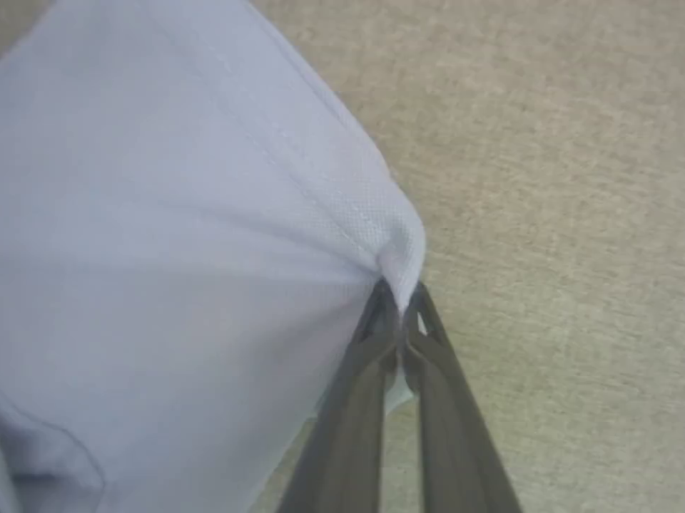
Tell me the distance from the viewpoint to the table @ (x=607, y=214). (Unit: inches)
Around 3.7 inches
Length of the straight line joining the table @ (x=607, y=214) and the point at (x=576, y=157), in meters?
Around 0.020 meters
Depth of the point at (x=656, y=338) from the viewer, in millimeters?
Around 97 millimeters
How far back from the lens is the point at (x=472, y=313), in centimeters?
Around 10.1 centimeters
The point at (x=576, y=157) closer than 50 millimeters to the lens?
No
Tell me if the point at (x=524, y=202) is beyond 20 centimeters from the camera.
No
